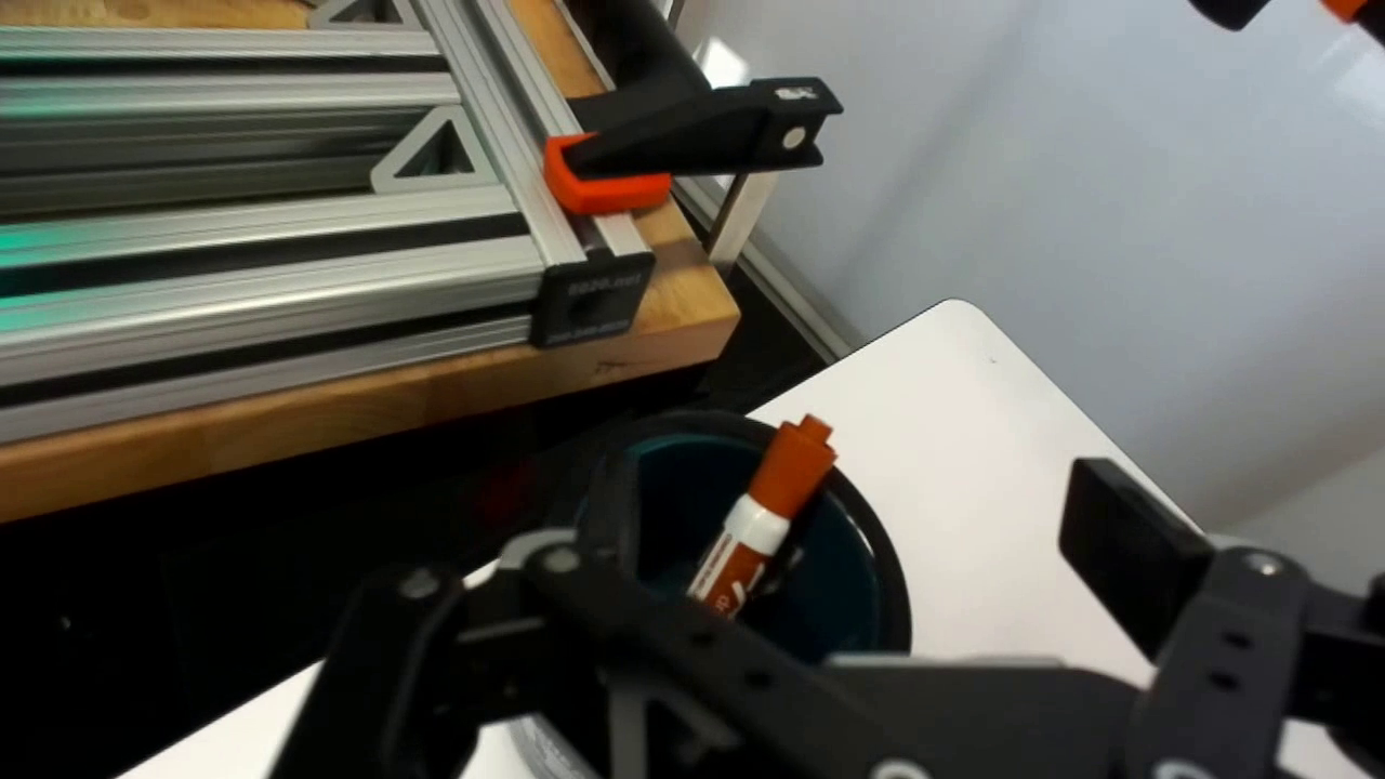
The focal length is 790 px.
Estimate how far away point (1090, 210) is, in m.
1.054
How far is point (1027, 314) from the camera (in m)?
1.185
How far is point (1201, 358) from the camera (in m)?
1.027
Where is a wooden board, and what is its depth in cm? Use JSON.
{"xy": [83, 466], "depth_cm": 20.8}
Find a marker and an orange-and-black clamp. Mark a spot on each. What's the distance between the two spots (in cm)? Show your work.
Marker: at (795, 466), depth ≈ 21.5 cm
Orange-and-black clamp: at (742, 128), depth ≈ 27.0 cm
Offset across the image ≈ 11.1 cm
Depth offset = 27.0 − 21.5 = 5.5 cm
Straight-line distance = √(offset across the image² + depth offset²) = √(11.1² + 5.5²) = 12.4 cm
